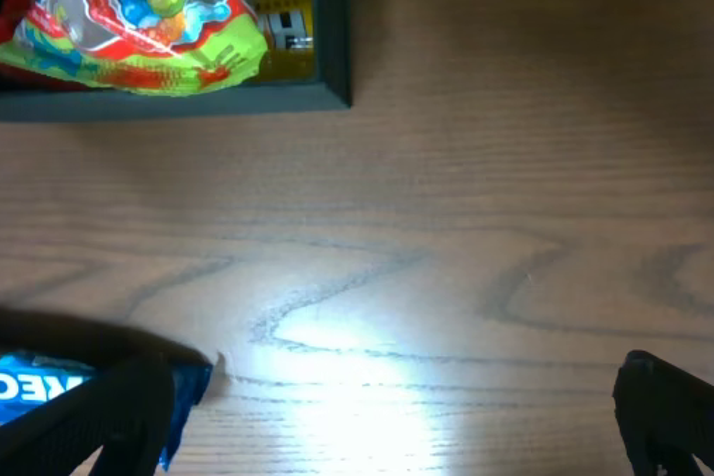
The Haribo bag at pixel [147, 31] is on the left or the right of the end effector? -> Left.
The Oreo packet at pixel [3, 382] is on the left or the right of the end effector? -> Left.
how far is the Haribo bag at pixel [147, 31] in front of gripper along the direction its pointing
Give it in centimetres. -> 11.0 cm.
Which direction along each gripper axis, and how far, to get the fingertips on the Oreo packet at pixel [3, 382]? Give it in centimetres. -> 21.4 cm left; 11.3 cm down; 11.6 cm forward.
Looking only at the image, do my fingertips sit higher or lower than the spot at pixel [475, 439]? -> Higher.
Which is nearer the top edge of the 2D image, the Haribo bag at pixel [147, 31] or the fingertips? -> The Haribo bag at pixel [147, 31].
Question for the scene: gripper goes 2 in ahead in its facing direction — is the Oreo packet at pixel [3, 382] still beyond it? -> Yes.
